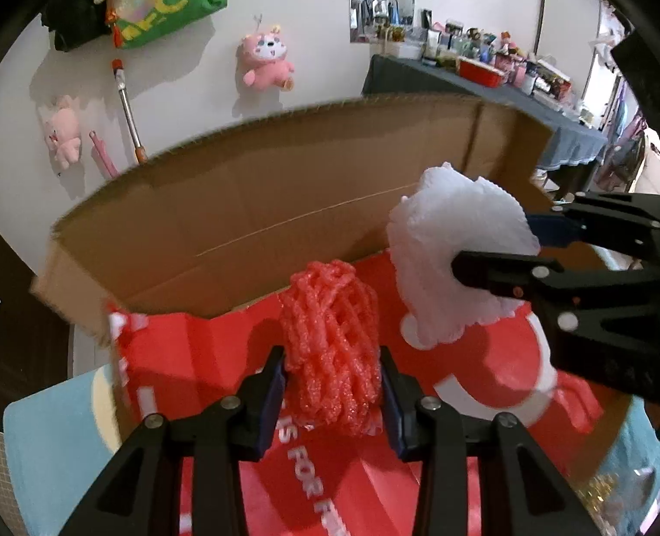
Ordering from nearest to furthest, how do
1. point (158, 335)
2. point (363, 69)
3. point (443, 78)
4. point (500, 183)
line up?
point (158, 335) < point (500, 183) < point (443, 78) < point (363, 69)

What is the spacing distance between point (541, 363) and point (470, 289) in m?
0.138

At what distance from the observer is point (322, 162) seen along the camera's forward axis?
0.140 m

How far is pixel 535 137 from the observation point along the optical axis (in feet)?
0.524

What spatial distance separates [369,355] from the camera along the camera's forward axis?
3.91 inches

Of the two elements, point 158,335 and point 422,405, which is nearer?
point 422,405

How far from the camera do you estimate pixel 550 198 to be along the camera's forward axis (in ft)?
0.566

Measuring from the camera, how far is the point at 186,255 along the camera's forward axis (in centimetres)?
14.4

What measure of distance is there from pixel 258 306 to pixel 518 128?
27.5 cm

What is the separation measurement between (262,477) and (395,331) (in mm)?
142

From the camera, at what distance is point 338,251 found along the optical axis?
208mm

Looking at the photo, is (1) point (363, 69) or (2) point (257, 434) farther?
(1) point (363, 69)

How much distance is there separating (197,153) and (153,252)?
6.5 cm

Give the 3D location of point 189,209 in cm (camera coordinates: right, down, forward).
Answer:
(-7.4, -3.2, 12.3)

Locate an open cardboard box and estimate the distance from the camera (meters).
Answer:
(251,211), 0.144 meters

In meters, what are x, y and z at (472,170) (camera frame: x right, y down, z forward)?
(0.122, -0.086, 0.194)

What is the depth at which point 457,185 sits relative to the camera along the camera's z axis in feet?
0.410

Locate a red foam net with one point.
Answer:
(331, 345)

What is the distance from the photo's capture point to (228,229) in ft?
0.479
